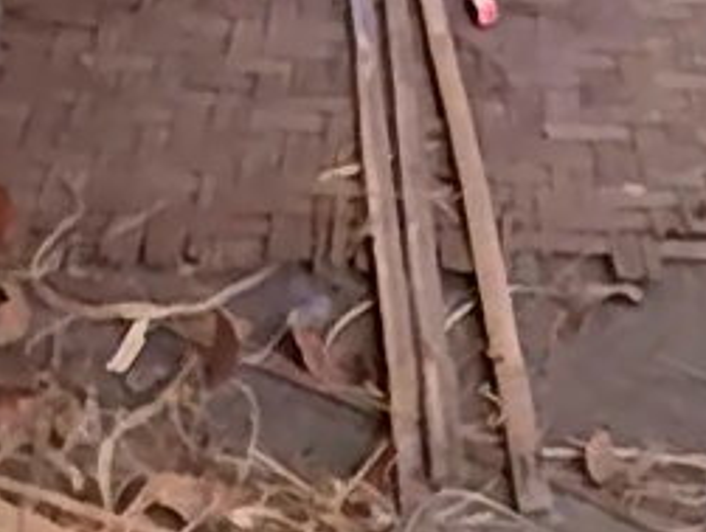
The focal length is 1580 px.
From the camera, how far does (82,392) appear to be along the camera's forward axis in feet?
3.796

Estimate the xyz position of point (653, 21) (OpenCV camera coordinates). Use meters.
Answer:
(0.311, -0.252, 1.649)

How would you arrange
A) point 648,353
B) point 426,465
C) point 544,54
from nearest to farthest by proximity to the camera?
point 426,465 < point 648,353 < point 544,54

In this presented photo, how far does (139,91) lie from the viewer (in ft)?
4.984

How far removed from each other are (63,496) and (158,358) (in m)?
0.178

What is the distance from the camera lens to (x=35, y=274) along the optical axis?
1.258 meters

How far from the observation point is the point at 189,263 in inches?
50.93

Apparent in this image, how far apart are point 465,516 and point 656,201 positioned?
43.0 centimetres

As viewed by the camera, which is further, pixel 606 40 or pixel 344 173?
pixel 606 40

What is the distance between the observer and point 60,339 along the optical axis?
47.91 inches

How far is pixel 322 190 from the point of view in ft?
4.520

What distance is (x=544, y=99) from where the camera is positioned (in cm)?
153.7

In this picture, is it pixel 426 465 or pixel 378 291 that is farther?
pixel 378 291

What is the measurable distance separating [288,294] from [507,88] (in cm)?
38.9

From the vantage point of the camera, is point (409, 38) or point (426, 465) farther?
point (409, 38)

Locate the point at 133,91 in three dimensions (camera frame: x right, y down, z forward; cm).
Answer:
(-21.0, -16.6, 151.9)

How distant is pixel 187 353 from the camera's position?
1.193 meters

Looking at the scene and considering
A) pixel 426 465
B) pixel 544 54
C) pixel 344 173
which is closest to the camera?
pixel 426 465

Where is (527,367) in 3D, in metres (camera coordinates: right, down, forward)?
(0.136, 0.079, 1.231)

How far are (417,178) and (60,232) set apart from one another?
1.013ft

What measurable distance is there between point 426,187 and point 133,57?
35.5cm

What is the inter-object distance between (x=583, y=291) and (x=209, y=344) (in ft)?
1.043

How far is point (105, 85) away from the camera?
1526mm
